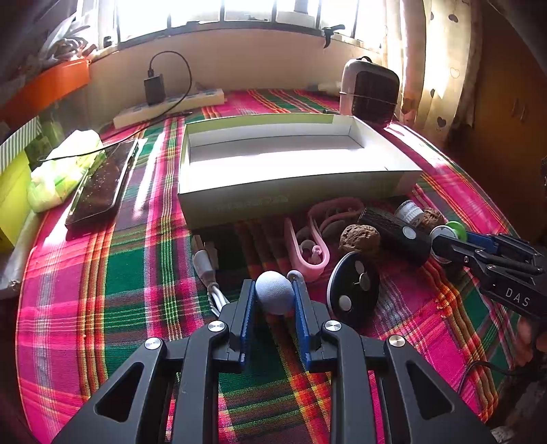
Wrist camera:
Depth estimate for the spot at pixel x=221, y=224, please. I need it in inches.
approx. 6.4 in

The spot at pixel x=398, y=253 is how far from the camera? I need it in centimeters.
approx. 14.3 cm

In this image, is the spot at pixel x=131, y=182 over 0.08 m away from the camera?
yes

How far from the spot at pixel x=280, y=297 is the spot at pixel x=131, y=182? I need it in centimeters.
approx. 21.1 cm

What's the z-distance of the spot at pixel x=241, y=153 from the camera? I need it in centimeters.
approx. 23.1 cm

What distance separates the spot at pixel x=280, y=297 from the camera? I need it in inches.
approx. 4.2 in

